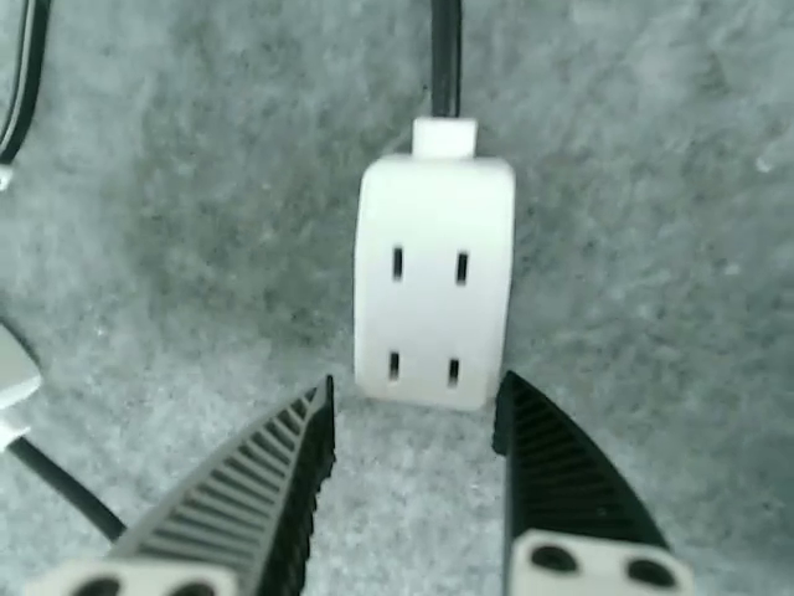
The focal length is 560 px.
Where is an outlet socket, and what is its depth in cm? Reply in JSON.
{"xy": [434, 279], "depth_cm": 11.3}
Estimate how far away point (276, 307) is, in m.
0.138
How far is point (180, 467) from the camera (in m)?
0.157
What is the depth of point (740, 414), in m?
0.128
